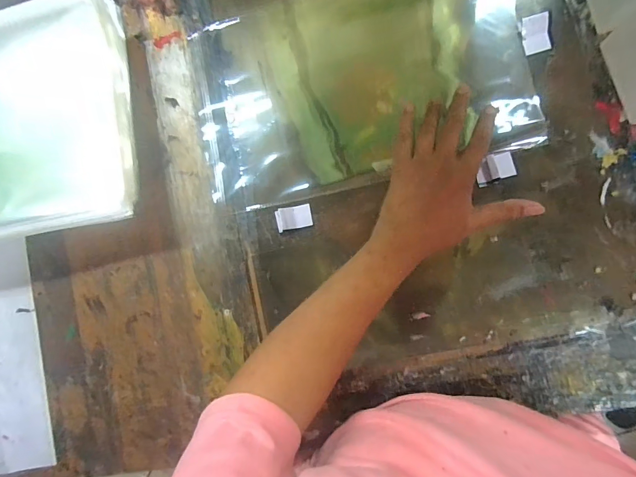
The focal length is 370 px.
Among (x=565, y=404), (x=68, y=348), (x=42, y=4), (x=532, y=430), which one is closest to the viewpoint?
(x=532, y=430)

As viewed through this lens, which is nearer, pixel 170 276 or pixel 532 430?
pixel 532 430

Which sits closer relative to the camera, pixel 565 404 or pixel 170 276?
pixel 565 404

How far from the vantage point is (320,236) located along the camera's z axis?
0.434 metres

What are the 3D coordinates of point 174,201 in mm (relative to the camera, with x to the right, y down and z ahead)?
(-183, -48, 467)

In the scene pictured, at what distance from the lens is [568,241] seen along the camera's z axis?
0.384 metres

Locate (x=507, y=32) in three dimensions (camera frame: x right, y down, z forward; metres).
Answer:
(0.209, -0.227, 0.404)

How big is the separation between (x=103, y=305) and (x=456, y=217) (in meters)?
0.448

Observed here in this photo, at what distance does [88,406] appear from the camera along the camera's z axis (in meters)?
0.472

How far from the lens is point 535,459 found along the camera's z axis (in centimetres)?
24.8

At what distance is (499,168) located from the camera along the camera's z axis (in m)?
0.399

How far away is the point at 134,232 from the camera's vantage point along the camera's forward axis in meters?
0.473

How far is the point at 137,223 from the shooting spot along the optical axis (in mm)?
473

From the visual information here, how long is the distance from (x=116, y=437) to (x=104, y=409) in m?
0.038

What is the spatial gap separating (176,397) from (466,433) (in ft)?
1.095

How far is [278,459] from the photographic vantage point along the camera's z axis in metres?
0.289

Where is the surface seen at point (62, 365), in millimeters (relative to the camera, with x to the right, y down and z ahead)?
(-338, 167, 483)

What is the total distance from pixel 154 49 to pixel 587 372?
2.083 ft

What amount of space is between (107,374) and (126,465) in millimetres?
115

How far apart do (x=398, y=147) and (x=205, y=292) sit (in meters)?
0.287

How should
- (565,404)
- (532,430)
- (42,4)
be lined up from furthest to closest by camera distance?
(42,4) → (565,404) → (532,430)

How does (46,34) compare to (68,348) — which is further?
(68,348)

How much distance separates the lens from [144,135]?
475mm
